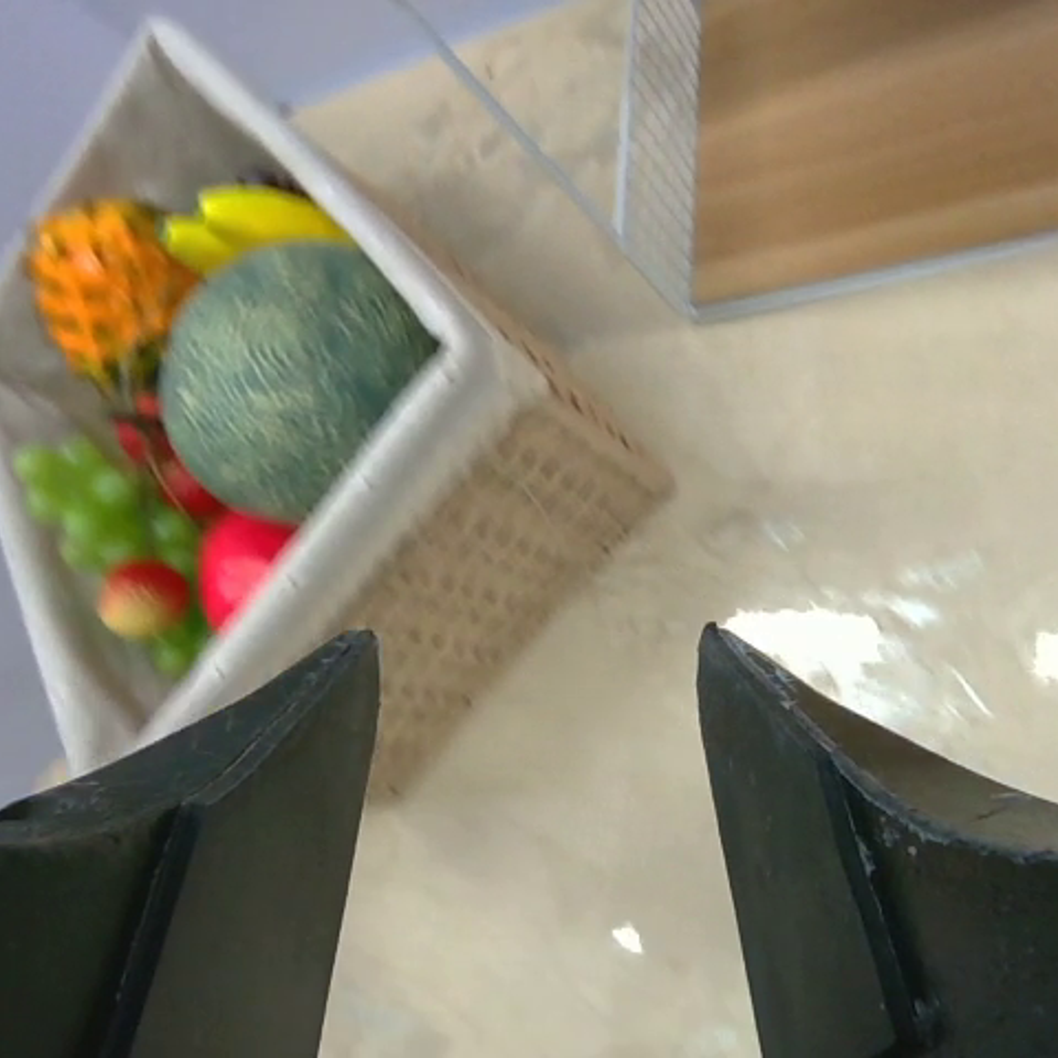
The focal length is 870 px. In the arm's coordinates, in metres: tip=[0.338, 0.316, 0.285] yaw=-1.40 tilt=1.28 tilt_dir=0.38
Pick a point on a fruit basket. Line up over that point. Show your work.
Fruit basket: at (488, 494)
Spot straight below the gripper: (901, 762)
Offset right in the picture ≈ -0.123 m
Offset up in the picture ≈ 0.104 m
Picture right, in the arm's axes = (cos(yaw), sin(yaw)) = (cos(-1.40), sin(-1.40)) = (0.170, -0.985)
Picture up, in the arm's axes = (-sin(yaw), cos(yaw)) = (0.985, 0.170)
Move = offset right × picture right + offset up × picture up = -0.123 × (0.170, -0.985) + 0.104 × (0.985, 0.170) = (0.082, 0.139) m
New position = tip + move = (0.338, 0.316) + (0.082, 0.139) = (0.420, 0.455) m
Distance to move = √(0.082² + 0.139²) = 0.161 m
Already lined up (within 0.02 m)? 0.161 ≥ 0.02, so no
